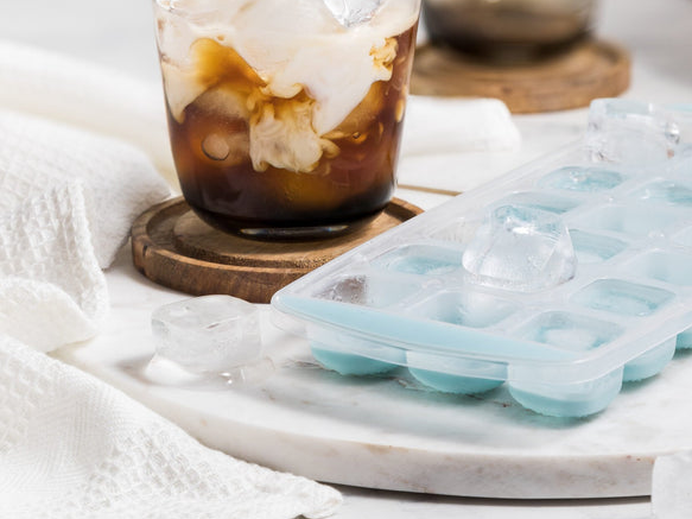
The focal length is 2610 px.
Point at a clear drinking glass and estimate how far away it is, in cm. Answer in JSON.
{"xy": [285, 56], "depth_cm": 72.8}
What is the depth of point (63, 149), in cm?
79.7
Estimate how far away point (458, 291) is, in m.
0.691
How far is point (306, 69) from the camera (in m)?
0.729
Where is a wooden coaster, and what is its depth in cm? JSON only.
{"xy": [237, 255], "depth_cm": 75.0}
